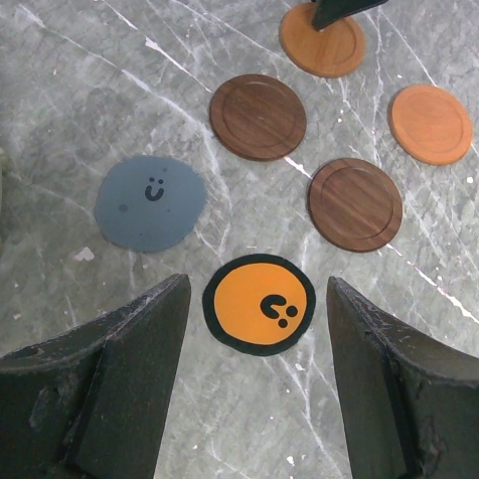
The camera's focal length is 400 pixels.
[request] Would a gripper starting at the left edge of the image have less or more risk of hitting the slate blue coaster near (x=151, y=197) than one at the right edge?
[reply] more
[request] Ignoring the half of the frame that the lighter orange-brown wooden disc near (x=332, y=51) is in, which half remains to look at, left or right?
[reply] left
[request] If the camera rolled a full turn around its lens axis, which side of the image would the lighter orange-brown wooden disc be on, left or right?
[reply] right
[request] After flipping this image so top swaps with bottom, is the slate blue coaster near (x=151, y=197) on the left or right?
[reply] left
